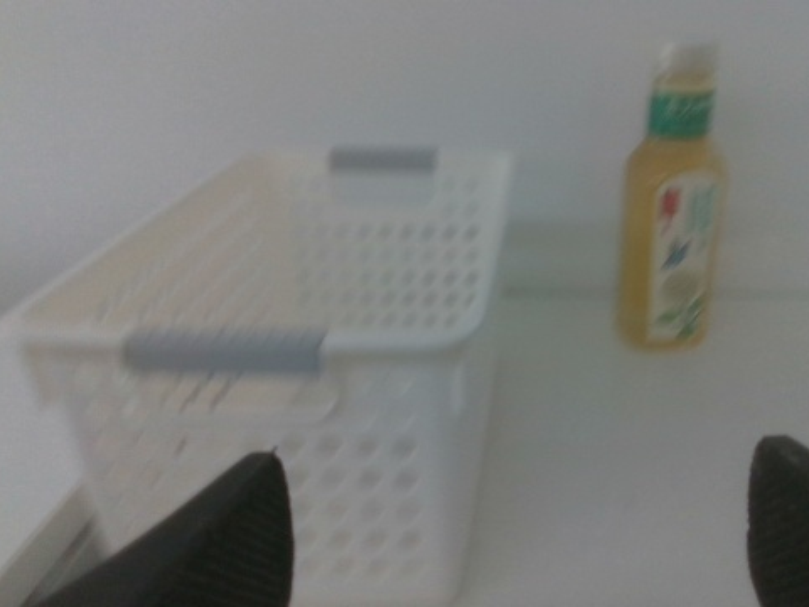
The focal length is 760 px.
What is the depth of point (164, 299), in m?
0.417
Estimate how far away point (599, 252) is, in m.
0.630
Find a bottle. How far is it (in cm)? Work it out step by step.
Location: (675, 169)
Edge pixels: (663, 347), (684, 46)
Apparent size = sqrt((684 - 663)^2 + (347 - 46)^2) = 302 px
True size: about 20.3 cm
Depth = focal length * true size / apparent size = 760 * 20.3 / 302 = 51.1 cm
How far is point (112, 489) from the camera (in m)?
0.317
